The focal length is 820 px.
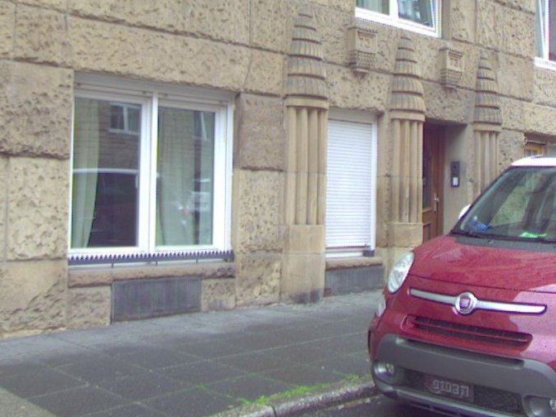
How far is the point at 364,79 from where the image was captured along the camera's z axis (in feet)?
32.3

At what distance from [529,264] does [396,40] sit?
6193 millimetres

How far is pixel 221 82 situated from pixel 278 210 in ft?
4.91

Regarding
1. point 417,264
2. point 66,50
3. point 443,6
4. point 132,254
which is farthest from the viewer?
point 443,6

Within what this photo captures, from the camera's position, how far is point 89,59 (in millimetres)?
7106

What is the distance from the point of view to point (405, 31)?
10472 millimetres

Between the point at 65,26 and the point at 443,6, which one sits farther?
the point at 443,6

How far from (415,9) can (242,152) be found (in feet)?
14.4

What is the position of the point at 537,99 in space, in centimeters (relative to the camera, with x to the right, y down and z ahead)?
(393, -161, 1287)

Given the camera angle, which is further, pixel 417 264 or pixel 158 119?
pixel 158 119

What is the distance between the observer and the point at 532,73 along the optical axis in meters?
12.7

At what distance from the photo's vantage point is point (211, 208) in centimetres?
875

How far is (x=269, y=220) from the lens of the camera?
8746mm

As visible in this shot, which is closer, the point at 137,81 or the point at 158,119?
the point at 137,81

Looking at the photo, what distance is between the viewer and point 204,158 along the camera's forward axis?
889cm

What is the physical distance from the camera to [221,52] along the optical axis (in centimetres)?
821

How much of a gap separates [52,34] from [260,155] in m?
2.68

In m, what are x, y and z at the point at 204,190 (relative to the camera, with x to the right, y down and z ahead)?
(-0.81, -0.19, 8.92)

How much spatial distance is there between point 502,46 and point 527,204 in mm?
6061

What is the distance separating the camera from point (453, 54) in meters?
11.1

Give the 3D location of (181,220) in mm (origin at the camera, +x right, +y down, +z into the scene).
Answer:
(-1044, 121, 8754)

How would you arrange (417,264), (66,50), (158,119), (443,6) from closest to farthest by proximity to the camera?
(417,264) < (66,50) < (158,119) < (443,6)

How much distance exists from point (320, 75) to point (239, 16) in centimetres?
121
